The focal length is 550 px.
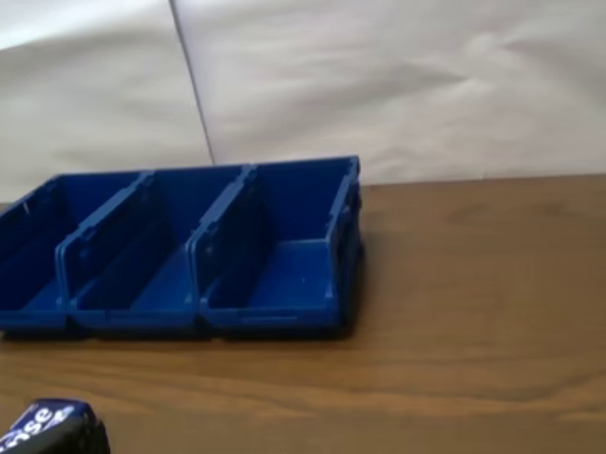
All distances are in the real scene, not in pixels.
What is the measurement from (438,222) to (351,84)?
163mm

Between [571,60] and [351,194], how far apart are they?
263 millimetres

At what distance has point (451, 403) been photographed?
1.039ft

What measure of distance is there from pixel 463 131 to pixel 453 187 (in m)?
0.065

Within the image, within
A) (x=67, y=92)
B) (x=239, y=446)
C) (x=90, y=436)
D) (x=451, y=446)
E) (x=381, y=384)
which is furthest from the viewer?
(x=67, y=92)

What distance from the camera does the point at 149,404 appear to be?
36.4cm

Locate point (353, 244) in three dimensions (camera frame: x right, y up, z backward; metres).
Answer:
(0.040, -0.014, -0.426)

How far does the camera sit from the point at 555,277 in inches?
16.11

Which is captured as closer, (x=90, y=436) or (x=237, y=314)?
(x=90, y=436)

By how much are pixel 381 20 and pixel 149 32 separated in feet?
0.764

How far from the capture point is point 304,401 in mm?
341

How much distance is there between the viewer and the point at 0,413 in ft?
1.257

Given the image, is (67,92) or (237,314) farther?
(67,92)

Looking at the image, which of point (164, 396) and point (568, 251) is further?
point (568, 251)

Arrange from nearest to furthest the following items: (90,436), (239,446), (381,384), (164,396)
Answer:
(90,436), (239,446), (381,384), (164,396)

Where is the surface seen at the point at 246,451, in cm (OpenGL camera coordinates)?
(-3.2, -13.0, -31.4)

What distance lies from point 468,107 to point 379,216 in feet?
0.457

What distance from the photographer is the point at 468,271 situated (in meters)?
0.437

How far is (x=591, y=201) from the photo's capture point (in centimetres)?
50.8

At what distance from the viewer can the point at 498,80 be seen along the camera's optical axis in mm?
519

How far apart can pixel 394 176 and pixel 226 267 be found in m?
0.251

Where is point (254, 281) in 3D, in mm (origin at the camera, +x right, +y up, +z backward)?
(-39, -45, -460)

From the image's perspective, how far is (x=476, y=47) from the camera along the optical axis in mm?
507
